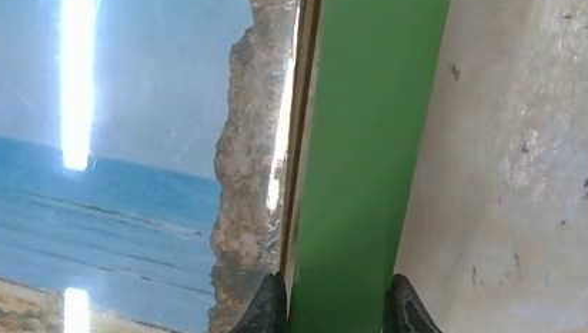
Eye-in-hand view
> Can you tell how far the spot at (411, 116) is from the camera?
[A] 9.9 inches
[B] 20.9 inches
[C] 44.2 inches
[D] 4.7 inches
[D]
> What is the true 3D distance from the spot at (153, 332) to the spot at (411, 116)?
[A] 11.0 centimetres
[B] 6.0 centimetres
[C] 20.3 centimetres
[A]
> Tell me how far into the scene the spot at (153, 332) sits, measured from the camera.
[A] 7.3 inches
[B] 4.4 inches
[A]
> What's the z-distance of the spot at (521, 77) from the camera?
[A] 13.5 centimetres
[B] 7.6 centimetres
[A]
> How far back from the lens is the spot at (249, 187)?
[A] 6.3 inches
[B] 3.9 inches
[A]
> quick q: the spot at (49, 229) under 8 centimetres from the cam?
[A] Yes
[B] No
[B]
